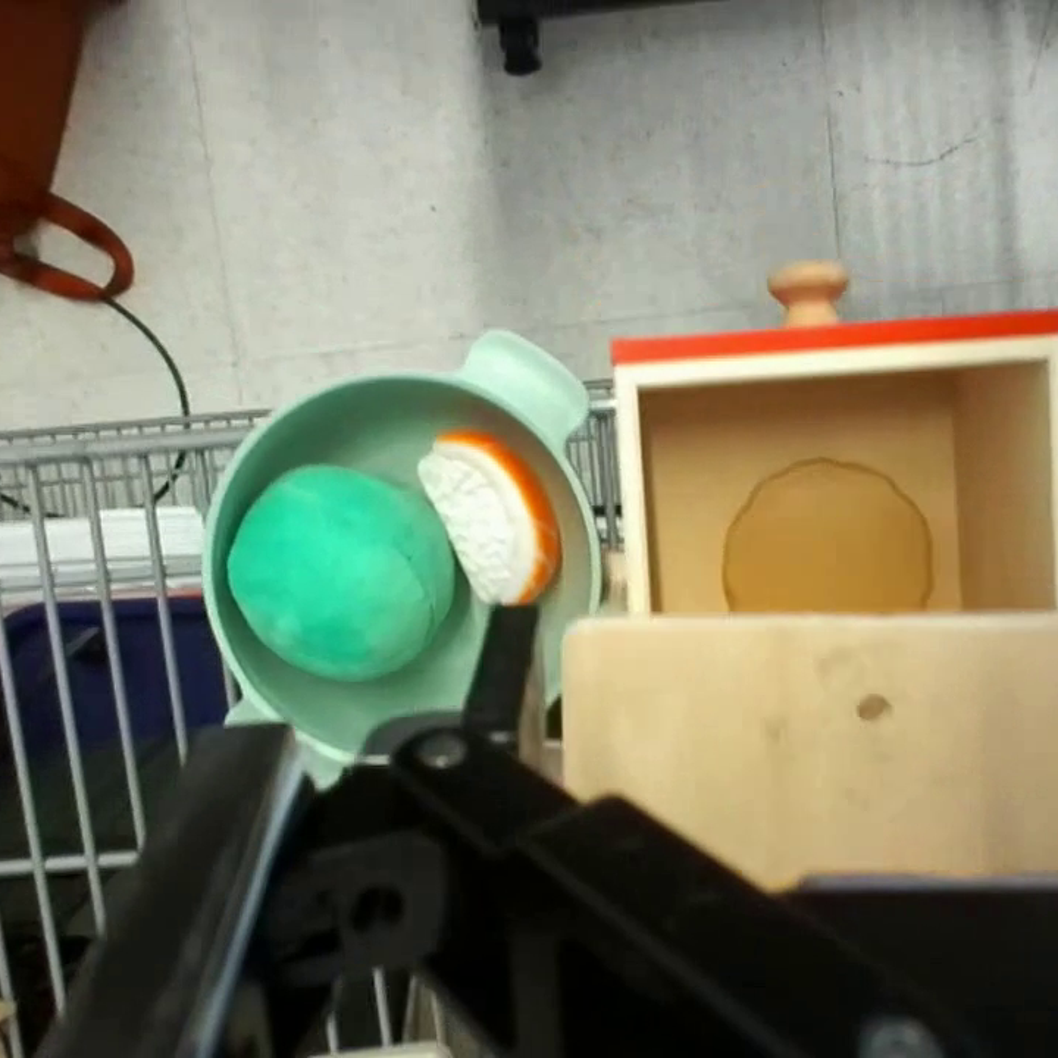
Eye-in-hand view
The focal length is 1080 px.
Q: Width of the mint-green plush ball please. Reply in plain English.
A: 6.5 centimeters or so.
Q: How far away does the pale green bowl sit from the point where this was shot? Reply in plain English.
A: 33.4 centimeters, roughly.
